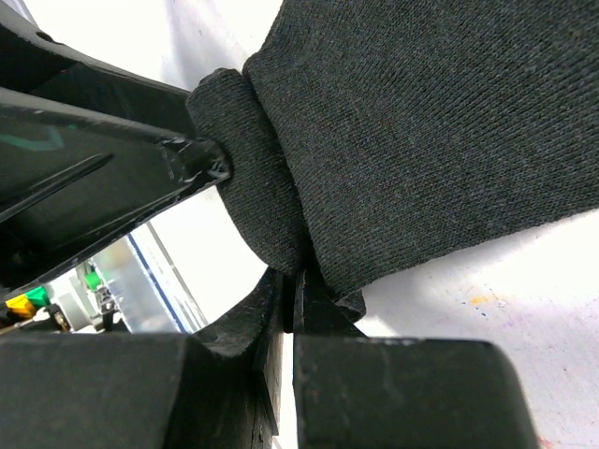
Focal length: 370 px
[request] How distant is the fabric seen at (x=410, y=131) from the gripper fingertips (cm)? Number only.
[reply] 7.7
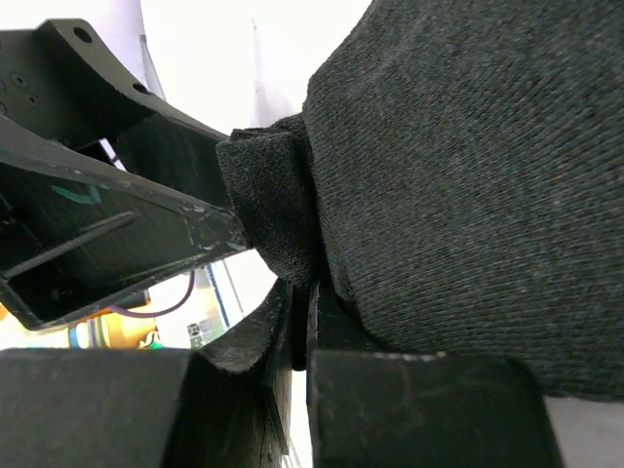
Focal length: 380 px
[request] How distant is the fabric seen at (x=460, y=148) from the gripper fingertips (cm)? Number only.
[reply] 8.9
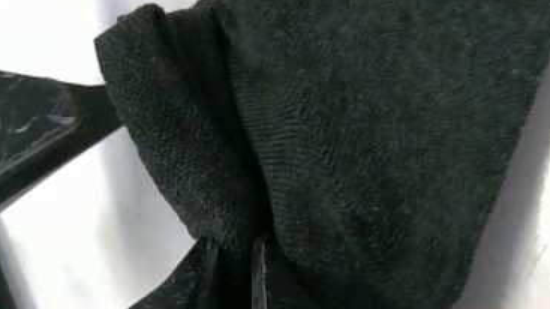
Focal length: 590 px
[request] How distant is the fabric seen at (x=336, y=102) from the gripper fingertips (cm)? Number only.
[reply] 4.8
